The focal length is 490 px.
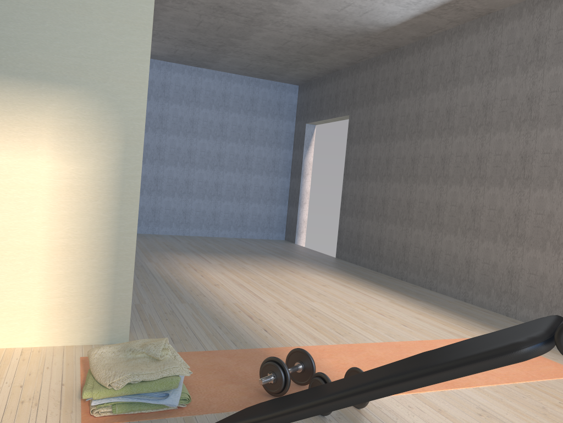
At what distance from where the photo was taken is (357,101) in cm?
680

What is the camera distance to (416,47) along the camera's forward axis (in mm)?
5654

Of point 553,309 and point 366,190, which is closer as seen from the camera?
point 553,309

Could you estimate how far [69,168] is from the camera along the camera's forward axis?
2.53 metres

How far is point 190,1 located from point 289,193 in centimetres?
427

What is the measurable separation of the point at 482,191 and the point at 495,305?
105 cm

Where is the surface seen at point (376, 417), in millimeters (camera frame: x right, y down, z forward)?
(406, 880, 2089)

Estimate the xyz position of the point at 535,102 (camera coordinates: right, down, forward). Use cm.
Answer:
(215, -92, 412)

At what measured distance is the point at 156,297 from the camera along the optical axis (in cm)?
382

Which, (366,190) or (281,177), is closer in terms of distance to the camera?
(366,190)

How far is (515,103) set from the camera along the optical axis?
14.1 feet

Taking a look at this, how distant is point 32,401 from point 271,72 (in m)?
6.71

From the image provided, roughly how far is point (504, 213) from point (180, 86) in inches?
215

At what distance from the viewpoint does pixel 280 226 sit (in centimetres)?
875

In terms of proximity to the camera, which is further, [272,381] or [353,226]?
[353,226]

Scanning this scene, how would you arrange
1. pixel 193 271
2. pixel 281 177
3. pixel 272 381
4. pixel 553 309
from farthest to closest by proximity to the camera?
1. pixel 281 177
2. pixel 193 271
3. pixel 553 309
4. pixel 272 381

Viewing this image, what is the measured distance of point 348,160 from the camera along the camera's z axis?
6901 mm

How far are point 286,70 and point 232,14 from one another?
2375 mm

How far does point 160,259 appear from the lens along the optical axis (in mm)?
5587

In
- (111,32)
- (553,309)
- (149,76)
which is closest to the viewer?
(111,32)

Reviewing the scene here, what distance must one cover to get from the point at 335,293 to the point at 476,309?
4.21 ft

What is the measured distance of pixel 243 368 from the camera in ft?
8.21

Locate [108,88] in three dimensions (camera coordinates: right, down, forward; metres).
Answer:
(-0.91, -0.65, 2.58)
